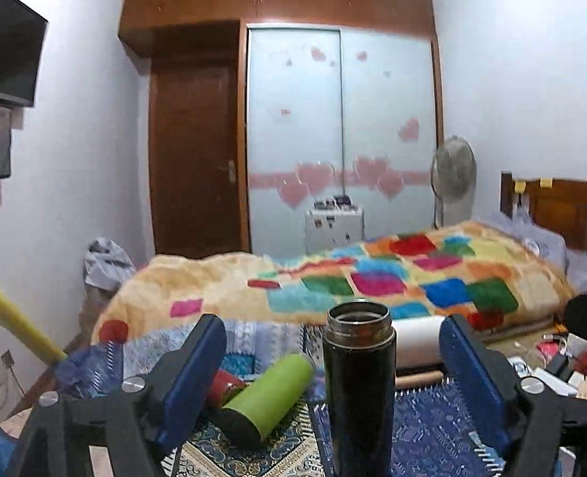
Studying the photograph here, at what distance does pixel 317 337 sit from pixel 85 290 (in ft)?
5.335

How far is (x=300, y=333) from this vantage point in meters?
0.736

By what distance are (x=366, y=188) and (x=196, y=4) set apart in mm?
1967

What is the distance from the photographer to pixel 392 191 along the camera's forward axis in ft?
7.807

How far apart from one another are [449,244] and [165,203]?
2468 mm

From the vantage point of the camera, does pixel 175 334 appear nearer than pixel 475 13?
Yes

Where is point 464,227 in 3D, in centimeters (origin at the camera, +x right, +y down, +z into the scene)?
(81.0, -5.0, 141.2)

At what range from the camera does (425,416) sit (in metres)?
0.372

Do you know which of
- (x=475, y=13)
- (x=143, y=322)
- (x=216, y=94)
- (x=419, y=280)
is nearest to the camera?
(x=143, y=322)

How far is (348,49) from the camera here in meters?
2.155

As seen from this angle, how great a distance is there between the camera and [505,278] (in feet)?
3.053

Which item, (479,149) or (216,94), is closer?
(479,149)

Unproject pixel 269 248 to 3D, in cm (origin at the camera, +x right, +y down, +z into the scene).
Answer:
(-17.8, 7.2, 240.2)

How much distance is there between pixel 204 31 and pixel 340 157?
150.9 cm

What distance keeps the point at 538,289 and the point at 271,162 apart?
1872 millimetres

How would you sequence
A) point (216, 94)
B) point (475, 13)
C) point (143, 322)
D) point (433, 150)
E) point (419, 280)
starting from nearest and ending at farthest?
point (143, 322)
point (419, 280)
point (475, 13)
point (433, 150)
point (216, 94)

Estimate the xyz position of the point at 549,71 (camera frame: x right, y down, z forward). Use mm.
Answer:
(1260, -850, 1113)

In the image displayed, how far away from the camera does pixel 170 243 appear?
115.43 inches

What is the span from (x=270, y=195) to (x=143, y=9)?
185.6 cm

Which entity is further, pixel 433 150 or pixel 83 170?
pixel 433 150

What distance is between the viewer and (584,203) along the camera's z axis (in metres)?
1.026

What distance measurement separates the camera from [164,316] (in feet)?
2.575

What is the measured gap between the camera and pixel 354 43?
84.47 inches
